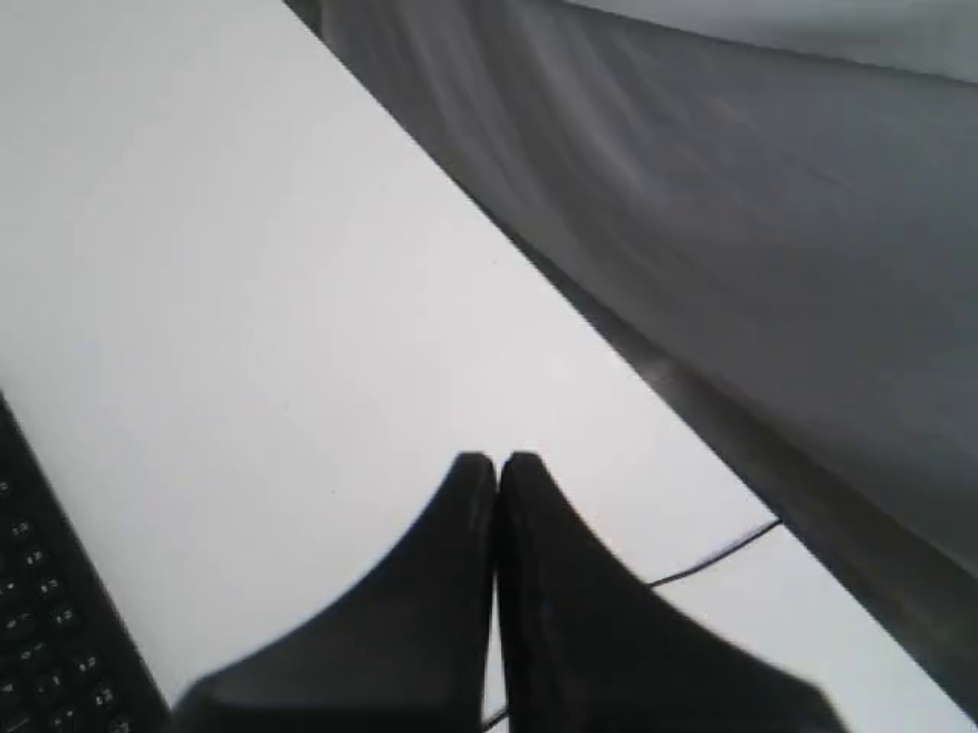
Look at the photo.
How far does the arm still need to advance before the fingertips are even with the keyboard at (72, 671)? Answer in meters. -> About 0.199 metres.
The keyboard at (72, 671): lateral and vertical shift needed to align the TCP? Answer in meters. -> Left 0.207 metres, down 0.216 metres.
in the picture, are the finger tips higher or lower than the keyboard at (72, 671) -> Higher.
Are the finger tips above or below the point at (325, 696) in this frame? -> Above.
